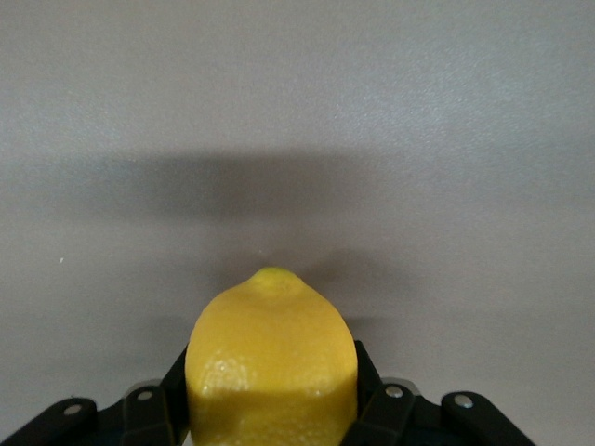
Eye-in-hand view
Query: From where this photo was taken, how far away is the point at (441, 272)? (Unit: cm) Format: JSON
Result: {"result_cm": 15.8}
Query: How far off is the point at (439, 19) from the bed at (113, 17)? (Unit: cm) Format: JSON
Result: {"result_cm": null}
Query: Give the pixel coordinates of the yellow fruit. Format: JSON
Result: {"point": [271, 361]}
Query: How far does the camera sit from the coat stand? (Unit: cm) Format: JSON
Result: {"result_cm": null}
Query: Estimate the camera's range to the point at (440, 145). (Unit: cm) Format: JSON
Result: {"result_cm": 14.7}
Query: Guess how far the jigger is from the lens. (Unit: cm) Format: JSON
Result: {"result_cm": null}
